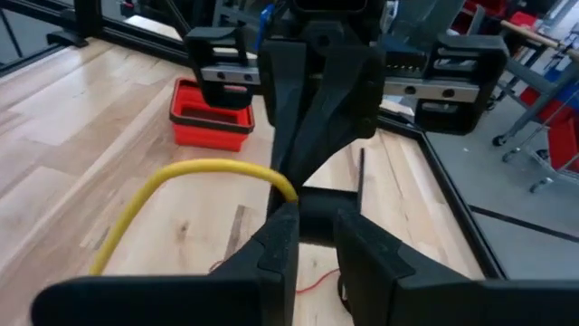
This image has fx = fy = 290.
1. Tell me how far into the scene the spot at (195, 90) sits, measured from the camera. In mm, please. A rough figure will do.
468
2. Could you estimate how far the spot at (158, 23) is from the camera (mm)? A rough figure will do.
698
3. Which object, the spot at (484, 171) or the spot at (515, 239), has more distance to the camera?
spot at (484, 171)
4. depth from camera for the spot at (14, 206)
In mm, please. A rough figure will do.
281
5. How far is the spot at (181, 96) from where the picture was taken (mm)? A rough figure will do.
454
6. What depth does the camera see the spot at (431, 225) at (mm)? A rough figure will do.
461
